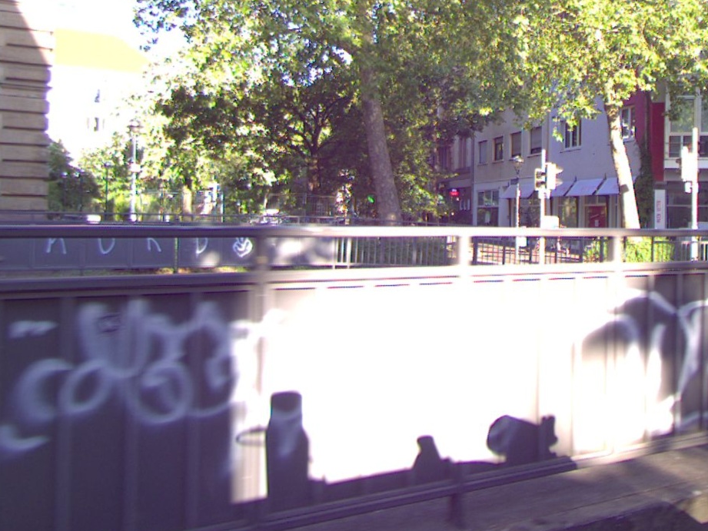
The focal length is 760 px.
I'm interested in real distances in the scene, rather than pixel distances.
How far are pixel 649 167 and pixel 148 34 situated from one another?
19704 mm

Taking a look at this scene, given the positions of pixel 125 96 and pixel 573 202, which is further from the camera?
pixel 125 96

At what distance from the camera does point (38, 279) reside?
10.1m

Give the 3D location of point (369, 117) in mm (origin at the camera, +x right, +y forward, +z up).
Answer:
(432, 20471, 3906)

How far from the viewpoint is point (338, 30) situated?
17373 mm

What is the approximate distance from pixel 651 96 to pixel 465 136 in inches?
884

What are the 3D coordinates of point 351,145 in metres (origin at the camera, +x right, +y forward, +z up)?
(-0.06, 29.09, 4.45)

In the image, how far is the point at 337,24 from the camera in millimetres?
15891

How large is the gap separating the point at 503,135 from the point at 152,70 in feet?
123

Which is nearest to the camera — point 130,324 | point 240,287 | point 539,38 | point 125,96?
point 130,324

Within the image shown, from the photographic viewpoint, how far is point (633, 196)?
100 feet

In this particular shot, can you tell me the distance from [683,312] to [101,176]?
257 ft

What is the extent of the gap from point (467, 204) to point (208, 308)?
42.3m

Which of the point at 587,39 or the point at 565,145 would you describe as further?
the point at 565,145

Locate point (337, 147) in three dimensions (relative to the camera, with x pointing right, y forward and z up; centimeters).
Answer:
(-66, 3017, 454)

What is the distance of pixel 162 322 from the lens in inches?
350

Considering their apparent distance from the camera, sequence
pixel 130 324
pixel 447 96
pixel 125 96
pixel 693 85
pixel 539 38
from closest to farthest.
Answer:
pixel 130 324, pixel 539 38, pixel 693 85, pixel 447 96, pixel 125 96

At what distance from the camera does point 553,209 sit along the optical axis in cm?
3869

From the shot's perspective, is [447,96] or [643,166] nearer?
[643,166]

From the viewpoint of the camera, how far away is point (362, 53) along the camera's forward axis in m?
20.2

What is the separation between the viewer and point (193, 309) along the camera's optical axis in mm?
10160

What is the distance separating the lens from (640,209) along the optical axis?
3024 cm

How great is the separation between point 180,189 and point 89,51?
2356 cm
